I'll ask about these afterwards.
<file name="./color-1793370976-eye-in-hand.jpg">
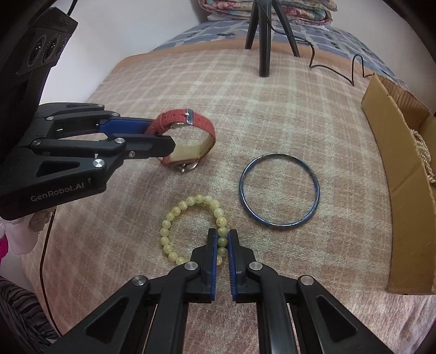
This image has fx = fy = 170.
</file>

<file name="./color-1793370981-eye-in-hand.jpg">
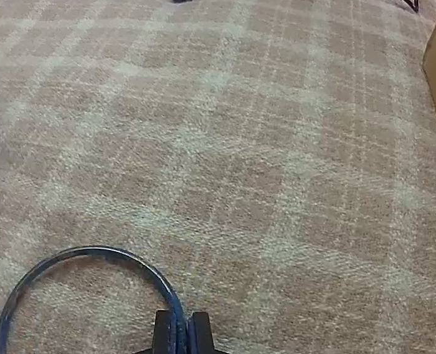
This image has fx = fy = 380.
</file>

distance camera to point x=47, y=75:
19.3 cm
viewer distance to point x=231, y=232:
14.2 cm
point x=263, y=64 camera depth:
19.5 cm
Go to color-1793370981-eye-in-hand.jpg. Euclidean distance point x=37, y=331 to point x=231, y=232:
8.2 cm
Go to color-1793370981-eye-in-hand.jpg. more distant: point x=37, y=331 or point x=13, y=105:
point x=13, y=105
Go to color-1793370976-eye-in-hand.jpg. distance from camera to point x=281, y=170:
14.2 cm
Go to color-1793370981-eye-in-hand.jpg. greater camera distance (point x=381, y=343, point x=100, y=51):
point x=100, y=51
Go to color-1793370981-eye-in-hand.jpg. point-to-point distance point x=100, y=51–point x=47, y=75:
3.3 cm
